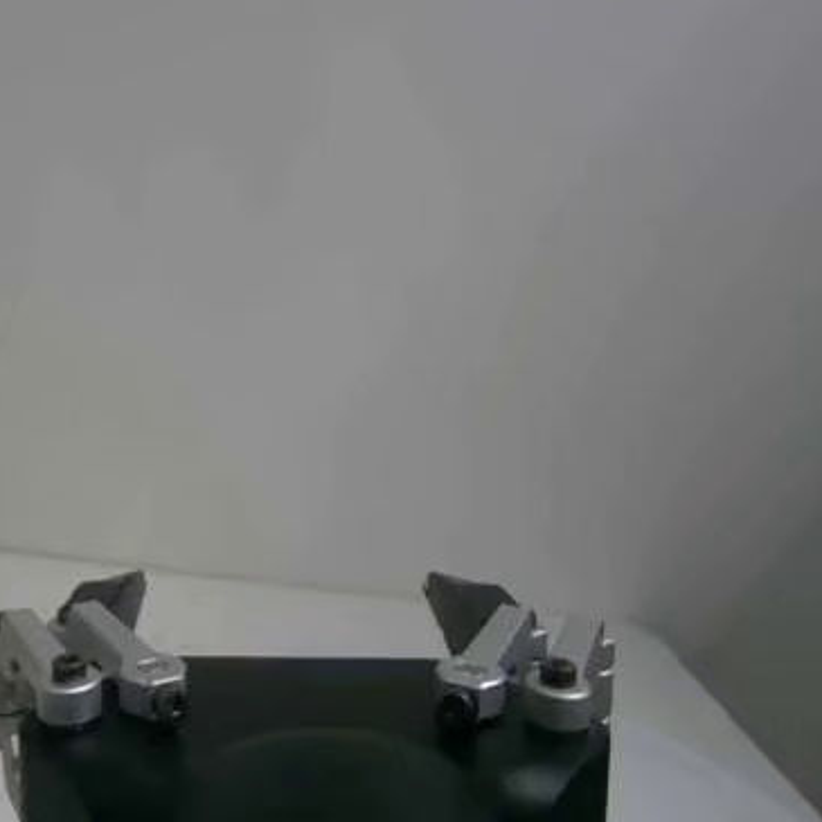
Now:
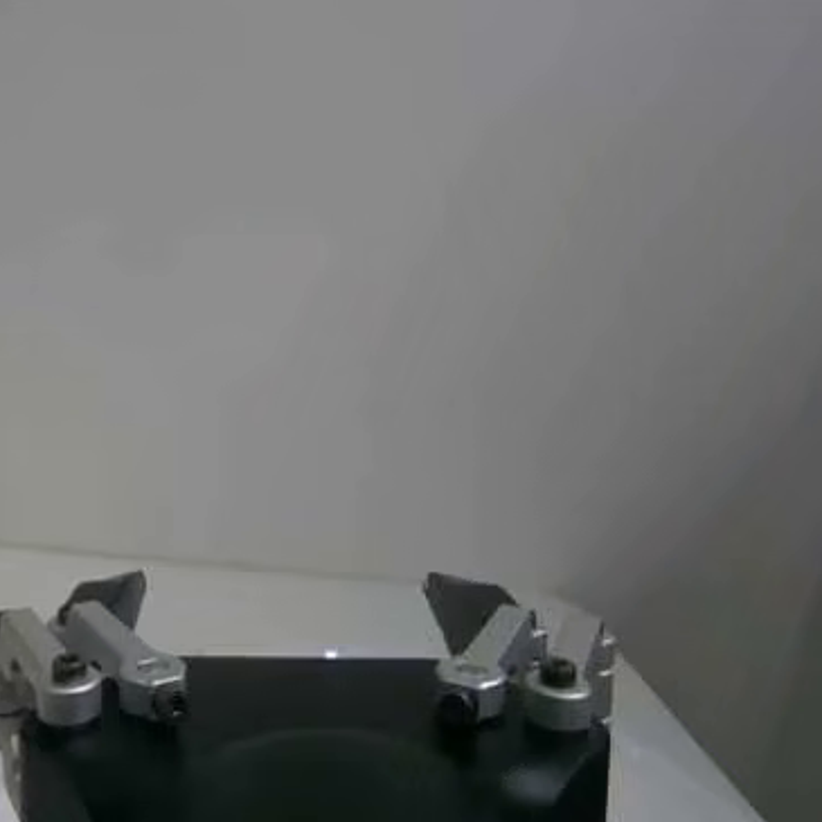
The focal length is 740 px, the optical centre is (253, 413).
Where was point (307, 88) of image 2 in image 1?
[387, 126]
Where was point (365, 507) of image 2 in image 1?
[441, 531]
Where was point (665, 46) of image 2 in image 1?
[746, 77]
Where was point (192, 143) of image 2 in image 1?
[276, 179]
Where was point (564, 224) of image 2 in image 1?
[642, 253]
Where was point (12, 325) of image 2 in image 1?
[103, 352]
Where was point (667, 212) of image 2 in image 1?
[749, 241]
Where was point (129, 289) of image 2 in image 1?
[214, 318]
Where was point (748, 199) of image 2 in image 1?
out of view
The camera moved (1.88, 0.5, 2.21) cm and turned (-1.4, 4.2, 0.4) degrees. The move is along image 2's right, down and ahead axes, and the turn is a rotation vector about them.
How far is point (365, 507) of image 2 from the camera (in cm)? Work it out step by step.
Match in image 1: (441, 531)
Lens distortion: small
With the camera's turn undone = (441, 531) rotated by (1.4, -4.2, -0.4) degrees = (384, 510)
Disparity in x = 384 - 365 = 19 px
Pixels from centre = 384 - 253 = 131 px
Depth = (focal length * move right - pixels from centre * move ahead) / disparity = (740 * 1.88 - 131 * 2.21) / 19 = (1391.2 - 289.51) / 19 = 1101.69 / 19 = 58.0 cm
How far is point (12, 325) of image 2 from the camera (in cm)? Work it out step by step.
Match in image 1: (103, 352)
Lens distortion: small
With the camera's turn undone = (103, 352) rotated by (1.4, -4.2, -0.4) degrees = (45, 334)
Disparity in x = 45 - 12 = 33 px
Pixels from centre = 45 - 253 = -208 px
Depth = (focal length * move right - pixels from centre * move ahead) / disparity = (740 * 1.88 - (-208) * 2.21) / 33 = (1391.2 - (-459.68)) / 33 = 1850.88 / 33 = 56.1 cm
